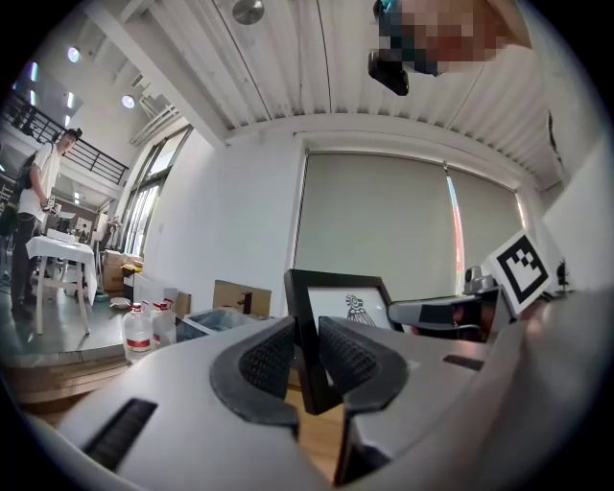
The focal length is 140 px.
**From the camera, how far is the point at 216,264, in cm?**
Estimated at 132.1cm.

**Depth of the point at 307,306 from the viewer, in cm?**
11.2cm, roughly.

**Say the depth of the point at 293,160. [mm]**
Looks like 1409mm.

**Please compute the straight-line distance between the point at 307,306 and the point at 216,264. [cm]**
That's roughly 152.1cm.

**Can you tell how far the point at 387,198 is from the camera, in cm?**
137.8cm, roughly.

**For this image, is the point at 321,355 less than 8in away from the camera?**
yes

